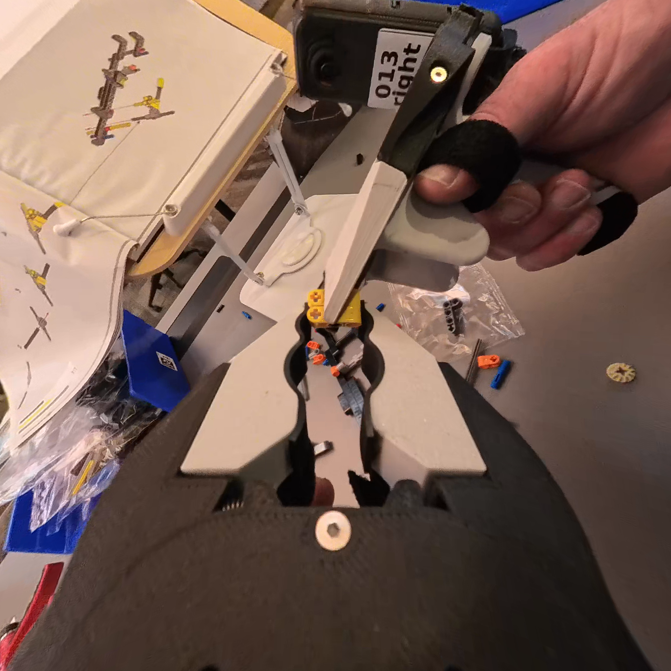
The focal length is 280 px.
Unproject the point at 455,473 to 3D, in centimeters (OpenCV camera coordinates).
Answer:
(2.6, 3.0, 6.2)

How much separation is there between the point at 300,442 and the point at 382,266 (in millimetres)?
100

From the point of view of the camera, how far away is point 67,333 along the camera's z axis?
297 mm

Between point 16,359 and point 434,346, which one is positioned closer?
point 434,346

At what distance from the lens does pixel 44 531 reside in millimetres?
324

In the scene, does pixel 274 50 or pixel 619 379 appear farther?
pixel 274 50

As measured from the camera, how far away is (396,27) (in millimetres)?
145

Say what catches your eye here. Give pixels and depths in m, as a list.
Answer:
- tan gear (621, 373): 0.178 m
- instruction booklet (127, 109): 0.276 m
- blue bin (152, 363): 0.402 m
- plastic bag (454, 308): 0.251 m

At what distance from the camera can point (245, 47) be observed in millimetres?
301

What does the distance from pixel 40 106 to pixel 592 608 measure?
1.525 feet

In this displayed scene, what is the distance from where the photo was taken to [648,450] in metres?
0.16

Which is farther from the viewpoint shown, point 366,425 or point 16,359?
point 16,359

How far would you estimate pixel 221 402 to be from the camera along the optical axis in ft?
0.26

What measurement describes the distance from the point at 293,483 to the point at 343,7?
1.004 feet

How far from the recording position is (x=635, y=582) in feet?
0.47

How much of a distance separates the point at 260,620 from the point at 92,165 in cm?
36.9

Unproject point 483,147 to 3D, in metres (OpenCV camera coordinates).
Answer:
(0.056, -0.071, 0.106)

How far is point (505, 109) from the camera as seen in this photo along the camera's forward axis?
4.37 inches
